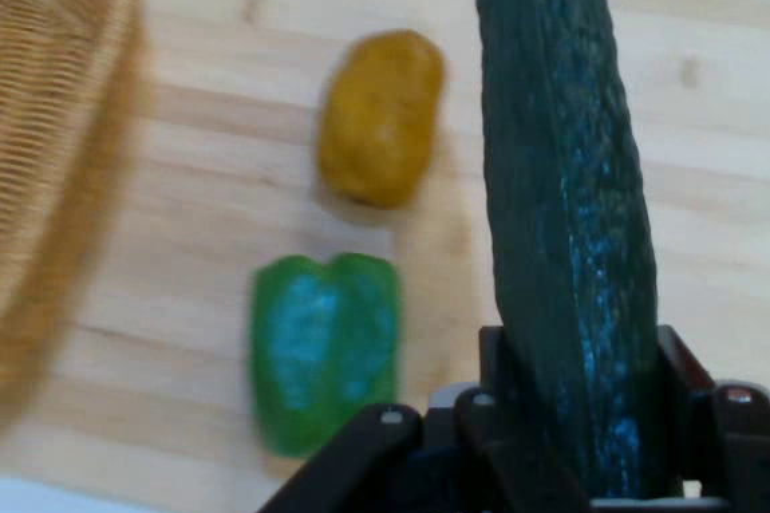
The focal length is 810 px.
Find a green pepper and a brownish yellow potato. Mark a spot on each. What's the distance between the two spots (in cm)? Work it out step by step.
Green pepper: pixel (324, 344), depth ≈ 32.0 cm
Brownish yellow potato: pixel (379, 115), depth ≈ 37.3 cm
Difference across the image ≈ 10.0 cm
Depth difference = 37.3 − 32.0 = 5.3 cm
Straight-line distance = √(difference across the image² + depth difference²) = √(10.0² + 5.3²) = 11.3 cm
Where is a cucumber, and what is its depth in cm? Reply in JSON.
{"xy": [569, 193], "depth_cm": 15.7}
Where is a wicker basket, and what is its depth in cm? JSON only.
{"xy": [55, 113], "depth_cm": 43.7}
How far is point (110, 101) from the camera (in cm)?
36.9
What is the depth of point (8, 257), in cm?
32.2
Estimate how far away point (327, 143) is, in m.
0.38
